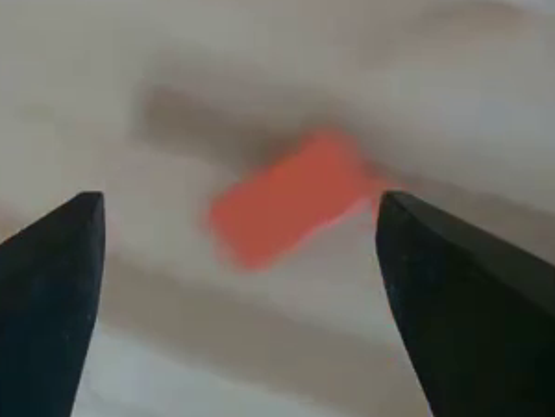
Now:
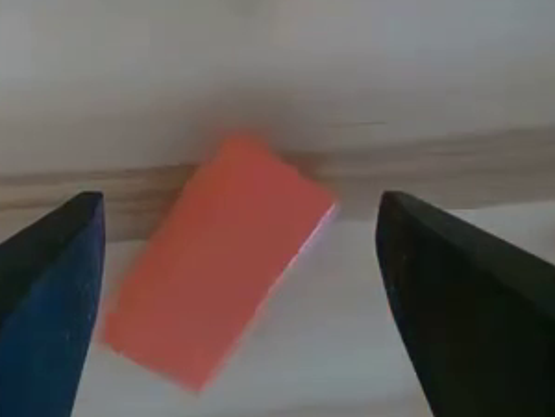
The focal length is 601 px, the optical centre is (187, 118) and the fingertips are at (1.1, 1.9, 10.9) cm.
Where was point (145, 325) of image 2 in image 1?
[235, 221]
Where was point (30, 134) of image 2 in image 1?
[215, 81]
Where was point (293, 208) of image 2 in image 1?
[348, 187]
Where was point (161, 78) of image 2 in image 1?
[306, 80]
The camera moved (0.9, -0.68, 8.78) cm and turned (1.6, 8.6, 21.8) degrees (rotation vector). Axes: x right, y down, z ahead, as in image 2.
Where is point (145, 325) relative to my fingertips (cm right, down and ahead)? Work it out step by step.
In image 1: (235, 221)
Lens distortion: small
With the camera's turn undone = (235, 221) rotated by (-1.6, -8.6, -21.8) degrees = (185, 229)
Shift in y = 229 - 325 = -96 px
Pixels from centre = 229 - 118 = 111 px
Depth = (focal length * move down - pixels from centre * move ahead) / shift = (601 * (-0.68) - 111 * 8.78) / (-96) = (-408.68 - 974.58) / (-96) = -1383.26 / (-96) = 14.4 cm
Right of the camera = (x - centre x) * depth / focal length = (145 - 187) * 14.4 / 601 = -1.0 cm
Down from the camera = (y - centre y) * depth / focal length = (325 - 118) * 14.4 / 601 = 5.0 cm
From the fingertips = (right, down, depth) - fingertips = (-1.0, 5.0, 14.4) - (1.1, 1.9, 10.9) = (-2.1, 3.1, 3.5) cm
Is that point where the fingertips would close? no
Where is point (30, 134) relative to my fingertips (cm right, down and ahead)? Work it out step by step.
In image 1: (215, 81)
Lens distortion: small
With the camera's turn undone = (215, 81) rotated by (-1.6, -8.6, -21.8) degrees = (114, 107)
Shift in x = 114 - 30 = 84 px
Pixels from centre = 114 - 187 = -73 px
Depth = (focal length * move right - pixels from centre * move ahead) / shift = (601 * 0.9 - (-73) * 8.78) / 84 = (540.9 - (-640.94)) / 84 = 1181.84 / 84 = 14.1 cm
Right of the camera = (x - centre x) * depth / focal length = (30 - 187) * 14.1 / 601 = -3.7 cm
Down from the camera = (y - centre y) * depth / focal length = (134 - 118) * 14.1 / 601 = 0.4 cm
From the fingertips = (right, down, depth) - fingertips = (-3.7, 0.4, 14.1) - (1.1, 1.9, 10.9) = (-4.8, -1.5, 3.2) cm
Is that point where the fingertips would close? no
